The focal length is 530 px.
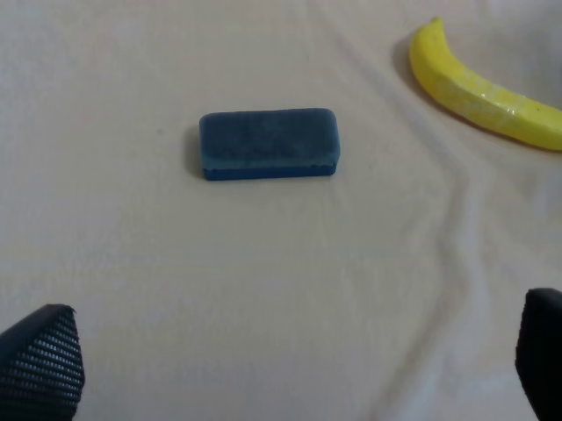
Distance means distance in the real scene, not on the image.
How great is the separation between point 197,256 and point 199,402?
107 mm

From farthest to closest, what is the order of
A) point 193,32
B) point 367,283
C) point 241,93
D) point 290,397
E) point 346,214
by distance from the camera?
point 193,32 → point 241,93 → point 346,214 → point 367,283 → point 290,397

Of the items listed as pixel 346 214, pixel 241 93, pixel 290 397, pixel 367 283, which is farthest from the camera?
pixel 241 93

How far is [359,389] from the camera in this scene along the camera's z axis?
0.355m

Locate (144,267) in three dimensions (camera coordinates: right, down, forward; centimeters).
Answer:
(-10.4, 4.1, 40.0)

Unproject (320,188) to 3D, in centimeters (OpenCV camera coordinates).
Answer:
(3.0, -1.9, 44.2)

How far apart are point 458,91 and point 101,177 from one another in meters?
0.313

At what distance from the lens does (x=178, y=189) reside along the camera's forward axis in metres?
0.438

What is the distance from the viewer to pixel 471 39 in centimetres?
54.8

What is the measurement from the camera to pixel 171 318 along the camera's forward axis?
0.379 m

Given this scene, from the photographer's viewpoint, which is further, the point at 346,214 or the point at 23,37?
the point at 23,37

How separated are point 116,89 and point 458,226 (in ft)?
1.069

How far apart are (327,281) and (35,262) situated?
8.54 inches

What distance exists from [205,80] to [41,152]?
157mm

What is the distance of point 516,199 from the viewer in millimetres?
440

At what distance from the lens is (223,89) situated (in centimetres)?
50.0

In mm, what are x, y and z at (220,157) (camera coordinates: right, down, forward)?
(-50, -43, 428)

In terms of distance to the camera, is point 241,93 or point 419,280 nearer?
point 419,280

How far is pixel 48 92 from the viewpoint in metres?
0.493

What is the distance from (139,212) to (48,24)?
0.253 metres

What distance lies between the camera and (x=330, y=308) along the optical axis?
1.263ft

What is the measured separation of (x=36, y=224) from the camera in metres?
0.417
